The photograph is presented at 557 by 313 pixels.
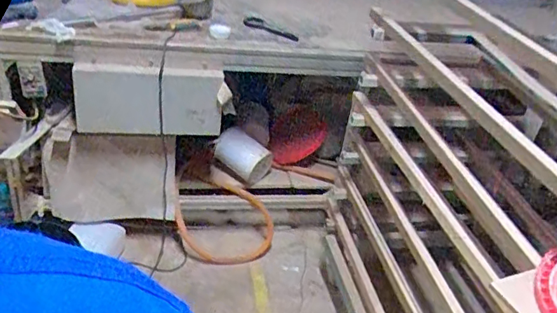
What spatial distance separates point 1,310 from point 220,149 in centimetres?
200.7

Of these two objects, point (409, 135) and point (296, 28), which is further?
point (296, 28)

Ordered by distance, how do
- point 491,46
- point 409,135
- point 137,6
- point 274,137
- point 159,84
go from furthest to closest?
point 274,137 > point 137,6 > point 159,84 > point 409,135 > point 491,46

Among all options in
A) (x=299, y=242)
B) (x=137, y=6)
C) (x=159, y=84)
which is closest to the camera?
(x=159, y=84)

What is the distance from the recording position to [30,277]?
17.2 centimetres

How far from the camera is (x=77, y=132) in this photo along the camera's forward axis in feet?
5.58

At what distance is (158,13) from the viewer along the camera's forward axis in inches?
71.47

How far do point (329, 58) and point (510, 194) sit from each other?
0.80 m

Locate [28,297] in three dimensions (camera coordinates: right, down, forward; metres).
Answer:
(-0.082, 0.046, 0.167)

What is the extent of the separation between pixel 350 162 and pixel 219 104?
505 mm

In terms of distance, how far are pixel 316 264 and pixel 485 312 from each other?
65.8 cm

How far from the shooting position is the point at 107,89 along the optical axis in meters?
1.67

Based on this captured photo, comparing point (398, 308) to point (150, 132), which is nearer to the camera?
point (398, 308)

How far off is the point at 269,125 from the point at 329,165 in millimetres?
323

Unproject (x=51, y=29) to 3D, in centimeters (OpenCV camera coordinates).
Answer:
(-68.8, -38.5, 154.2)

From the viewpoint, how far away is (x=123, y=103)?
1.69 metres

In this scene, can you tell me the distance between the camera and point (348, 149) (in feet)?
5.85

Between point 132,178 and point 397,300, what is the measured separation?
98.2 centimetres

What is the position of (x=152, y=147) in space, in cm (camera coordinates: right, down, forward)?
(-43.9, -3.2, 176.8)

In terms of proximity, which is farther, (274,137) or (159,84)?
(274,137)

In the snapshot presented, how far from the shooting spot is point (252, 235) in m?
2.12

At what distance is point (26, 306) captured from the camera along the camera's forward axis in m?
0.17

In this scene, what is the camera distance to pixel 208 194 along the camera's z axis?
2156 mm
